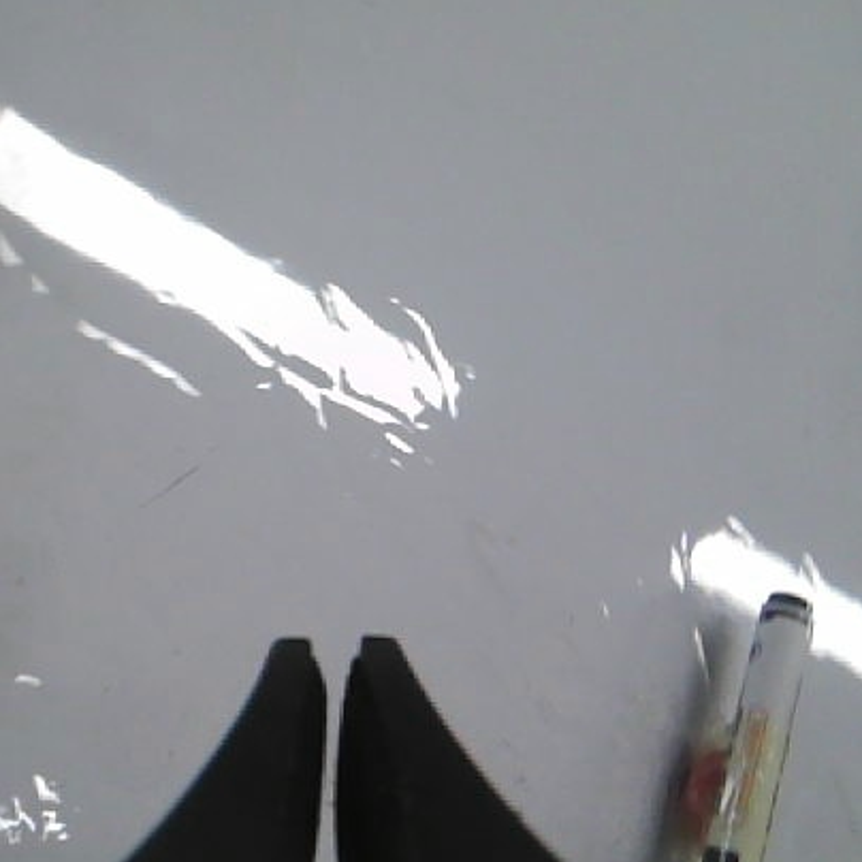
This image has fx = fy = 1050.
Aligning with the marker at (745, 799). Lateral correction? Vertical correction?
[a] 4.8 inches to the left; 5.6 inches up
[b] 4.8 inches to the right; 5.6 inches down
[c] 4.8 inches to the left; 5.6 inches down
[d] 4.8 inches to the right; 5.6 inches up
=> b
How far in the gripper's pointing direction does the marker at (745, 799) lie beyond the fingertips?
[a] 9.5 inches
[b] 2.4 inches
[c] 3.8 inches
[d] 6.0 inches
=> d
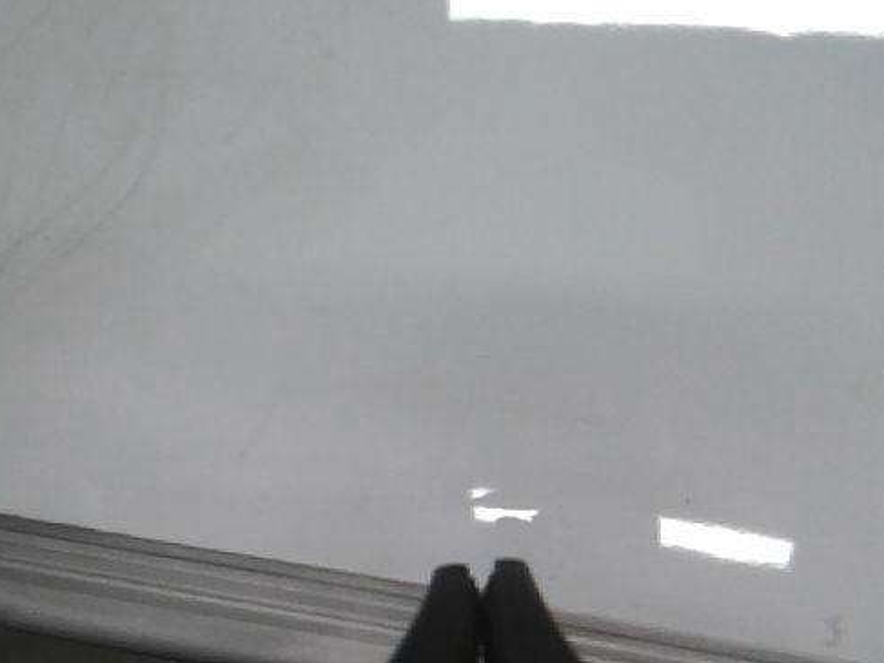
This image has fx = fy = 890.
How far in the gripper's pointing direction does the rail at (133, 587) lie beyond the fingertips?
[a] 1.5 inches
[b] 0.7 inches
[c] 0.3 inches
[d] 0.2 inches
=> a
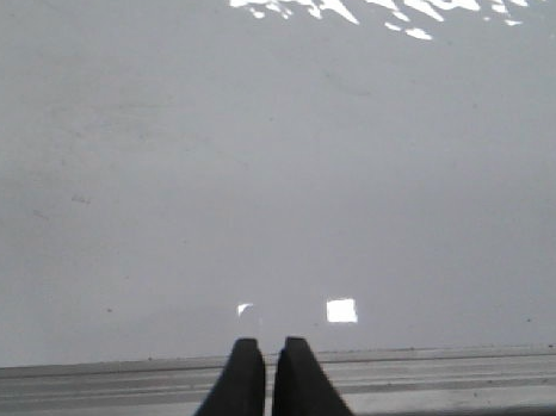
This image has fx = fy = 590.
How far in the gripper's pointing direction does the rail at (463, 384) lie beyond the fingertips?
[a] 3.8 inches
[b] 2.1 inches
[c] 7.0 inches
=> b
